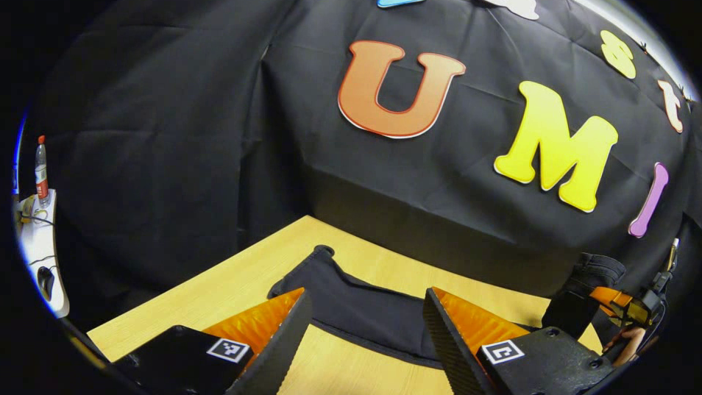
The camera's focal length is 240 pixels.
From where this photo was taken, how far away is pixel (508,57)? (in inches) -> Its depth is about 15.3in.
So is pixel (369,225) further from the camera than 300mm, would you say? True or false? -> True
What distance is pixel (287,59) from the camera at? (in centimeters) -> Roughly 58.4cm.
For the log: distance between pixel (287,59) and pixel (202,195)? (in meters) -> Just about 0.536m.
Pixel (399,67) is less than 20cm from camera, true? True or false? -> False
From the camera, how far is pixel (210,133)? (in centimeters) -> Its depth is about 59.6cm.
